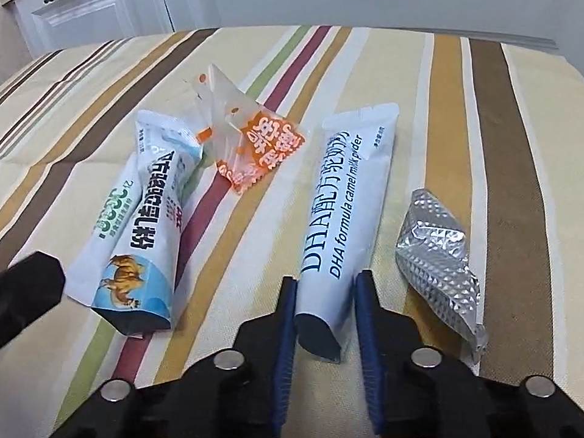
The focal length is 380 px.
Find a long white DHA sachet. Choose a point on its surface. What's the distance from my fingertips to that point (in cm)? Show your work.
Where the fingertips would meet: at (329, 298), depth ~ 12.9 cm
Long white DHA sachet: at (342, 207), depth ~ 14.3 cm
Forward = object depth - fingertip depth = 14.3 - 12.9 = 1.4 cm
Right of the fingertips ~ 0.5 cm
Down from the fingertips ~ -3.2 cm
Total distance = sqrt(forward**2 + right**2 + down**2) = sqrt(1.4**2 + 0.5**2 + (-3.2)**2) = 3.5 cm
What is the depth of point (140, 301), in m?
0.12
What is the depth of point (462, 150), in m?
0.20
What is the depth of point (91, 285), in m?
0.15
